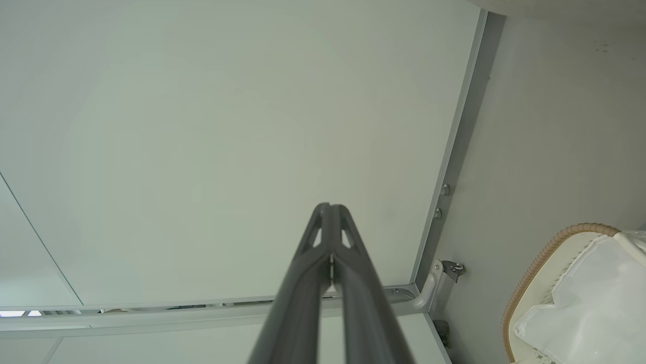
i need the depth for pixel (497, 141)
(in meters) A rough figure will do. 0.67 meters
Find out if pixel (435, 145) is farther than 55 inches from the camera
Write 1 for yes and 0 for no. 0
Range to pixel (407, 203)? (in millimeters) 830 millimeters
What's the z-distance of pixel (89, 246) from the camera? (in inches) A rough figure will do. 30 inches
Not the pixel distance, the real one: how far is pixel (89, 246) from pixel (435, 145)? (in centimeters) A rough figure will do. 102 centimeters
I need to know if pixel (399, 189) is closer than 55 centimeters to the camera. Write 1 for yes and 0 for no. 0
